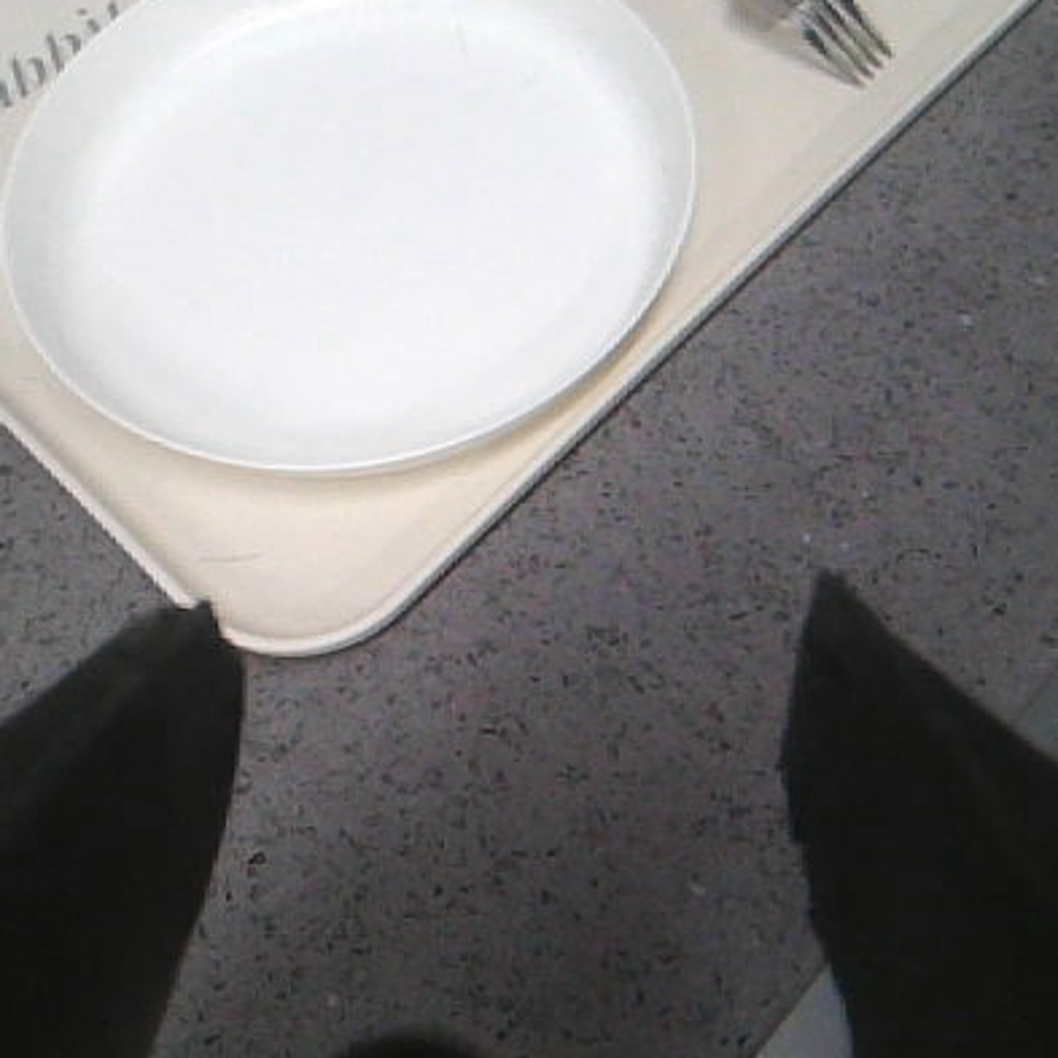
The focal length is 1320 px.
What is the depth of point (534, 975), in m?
0.264
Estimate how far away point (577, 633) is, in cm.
30.0
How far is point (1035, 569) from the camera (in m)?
0.299
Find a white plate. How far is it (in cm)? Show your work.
Position in the image: (345, 203)
Edge pixels: (6, 200), (690, 200)
Size in pixels = 690 − 6 = 684 px
Physical size ≈ 18.2 cm
Distance = focal length × physical size ÷ size in pixels = 1320 × 18.2 ÷ 684 = 35.1 cm
